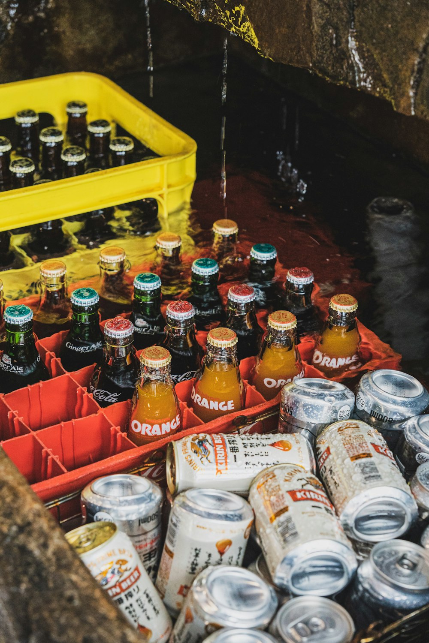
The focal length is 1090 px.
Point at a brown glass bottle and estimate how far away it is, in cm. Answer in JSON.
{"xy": [28, 133], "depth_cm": 151.0}
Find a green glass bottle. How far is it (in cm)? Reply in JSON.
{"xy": [83, 332], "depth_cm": 112.5}
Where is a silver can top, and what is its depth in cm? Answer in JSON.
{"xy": [122, 496], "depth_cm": 86.4}
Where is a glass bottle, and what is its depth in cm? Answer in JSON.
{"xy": [154, 400], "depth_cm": 101.7}
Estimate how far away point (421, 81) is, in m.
0.812
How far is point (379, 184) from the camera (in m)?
1.756
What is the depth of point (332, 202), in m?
1.674
